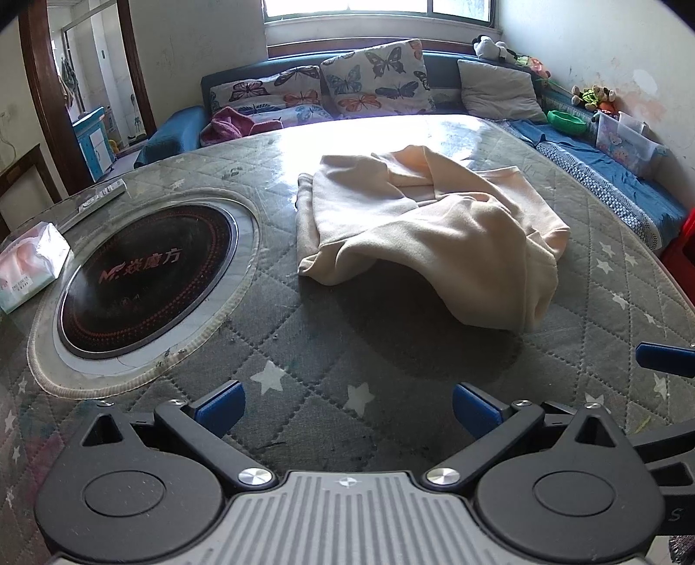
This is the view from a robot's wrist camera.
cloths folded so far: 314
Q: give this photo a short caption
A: cream cloth on a star-patterned table
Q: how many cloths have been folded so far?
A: 314 cloths have been folded so far.
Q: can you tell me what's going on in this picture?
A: a gripper is facing a table with a grey star-patterned cover, where a crumpled cream cloth lies near a round black cooktop, with a blue sofa behind.
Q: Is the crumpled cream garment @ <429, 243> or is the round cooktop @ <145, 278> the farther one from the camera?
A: the round cooktop
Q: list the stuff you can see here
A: cream cloth, round cooktop, tissue pack, blue sofa, butterfly cushions, stuffed toys, gripper
